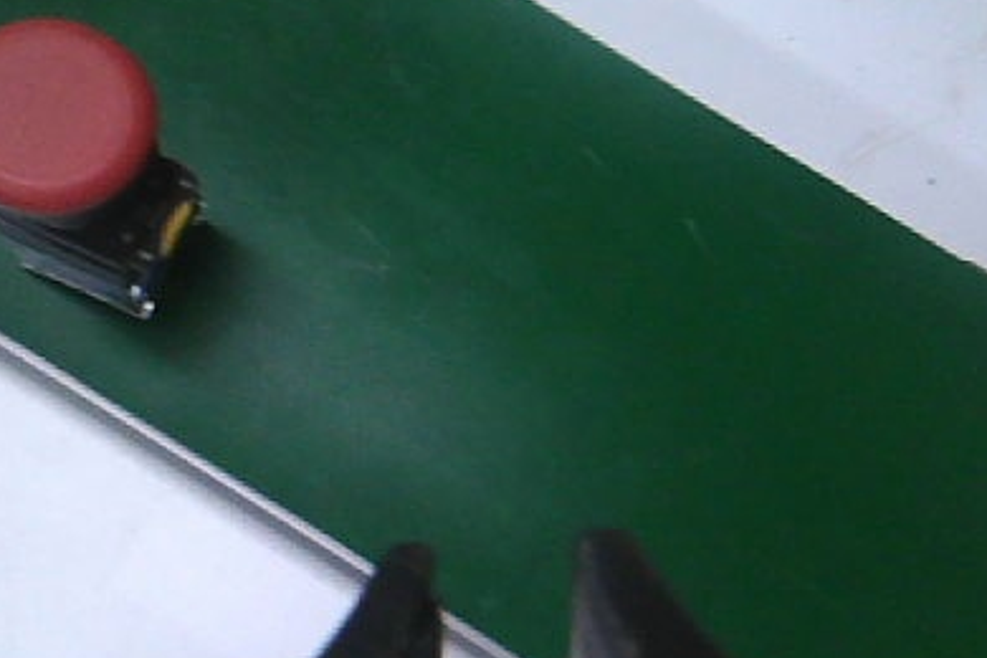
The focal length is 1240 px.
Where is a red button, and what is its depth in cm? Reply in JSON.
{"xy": [46, 105], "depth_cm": 22.2}
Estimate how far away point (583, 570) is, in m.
0.11
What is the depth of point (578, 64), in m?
0.33
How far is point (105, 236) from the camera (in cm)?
25.1
